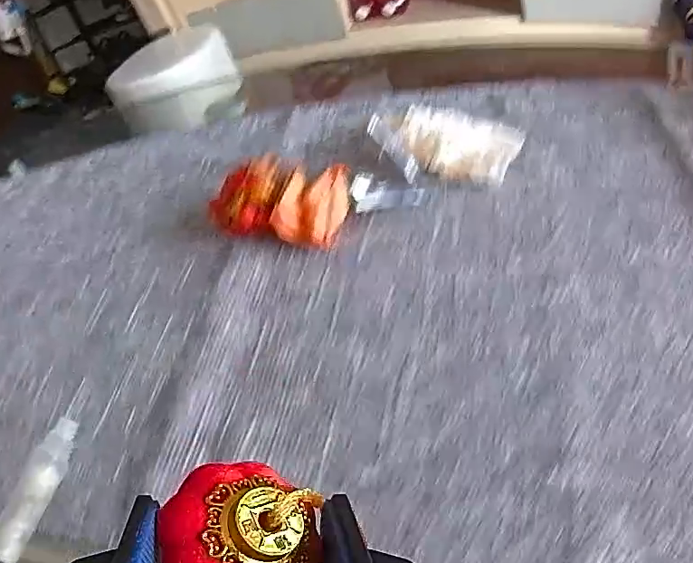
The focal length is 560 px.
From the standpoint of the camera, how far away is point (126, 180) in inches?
18.51

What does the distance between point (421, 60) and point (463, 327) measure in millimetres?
1399

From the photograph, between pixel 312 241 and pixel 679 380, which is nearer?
pixel 679 380

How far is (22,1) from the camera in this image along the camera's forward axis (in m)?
1.78

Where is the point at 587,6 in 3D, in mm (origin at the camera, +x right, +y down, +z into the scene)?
(684, -762, 1292)

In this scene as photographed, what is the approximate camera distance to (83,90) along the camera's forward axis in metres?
1.99

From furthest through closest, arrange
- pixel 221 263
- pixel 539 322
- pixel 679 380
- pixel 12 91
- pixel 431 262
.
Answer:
pixel 12 91 > pixel 221 263 > pixel 431 262 > pixel 539 322 > pixel 679 380

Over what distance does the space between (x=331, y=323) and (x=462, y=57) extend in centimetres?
139.2

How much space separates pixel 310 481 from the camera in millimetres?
225

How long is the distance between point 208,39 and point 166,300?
1.20 meters

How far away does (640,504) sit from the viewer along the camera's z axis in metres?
0.19

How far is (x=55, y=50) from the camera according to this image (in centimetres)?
193.2

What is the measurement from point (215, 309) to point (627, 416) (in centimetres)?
22.6

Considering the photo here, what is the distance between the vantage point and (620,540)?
0.18 metres

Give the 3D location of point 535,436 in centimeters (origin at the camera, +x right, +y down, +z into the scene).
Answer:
(8.2, 6.1, 22.0)

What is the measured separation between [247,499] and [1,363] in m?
0.31

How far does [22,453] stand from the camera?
26.6 centimetres

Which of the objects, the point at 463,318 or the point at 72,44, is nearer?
the point at 463,318

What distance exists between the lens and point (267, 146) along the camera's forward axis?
0.45 m

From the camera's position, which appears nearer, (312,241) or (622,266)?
(622,266)

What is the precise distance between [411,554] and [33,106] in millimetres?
2526

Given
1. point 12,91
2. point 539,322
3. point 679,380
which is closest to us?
point 679,380

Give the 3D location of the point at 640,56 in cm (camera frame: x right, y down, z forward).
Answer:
(84.8, -65.4, 132.4)
